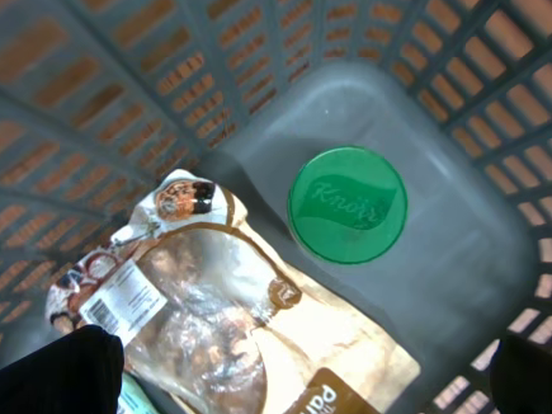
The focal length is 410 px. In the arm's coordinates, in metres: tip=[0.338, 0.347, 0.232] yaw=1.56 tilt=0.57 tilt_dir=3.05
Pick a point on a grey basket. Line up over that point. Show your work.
Grey basket: pixel (88, 83)
Spot straight below the gripper: (290, 285)
Error right in the picture ≈ -0.079 m
Error up in the picture ≈ 0.085 m
Picture right, in the arm's axes = (cos(yaw), sin(yaw)) = (cos(1.56), sin(1.56)) = (0.011, 1.000)
Picture up, in the arm's axes = (-sin(yaw), cos(yaw)) = (-1.000, 0.011)
Move = error right × picture right + error up × picture up = -0.079 × (0.011, 1.000) + 0.085 × (-1.000, 0.011) = (-0.086, -0.078) m
Target = tip + move = (0.338, 0.347) + (-0.086, -0.078) = (0.252, 0.269) m
Distance to move = √((-0.086)² + (-0.078)²) = 0.116 m
Lined up before the move (within 0.02 m)? 0.116 ≥ 0.02, so no
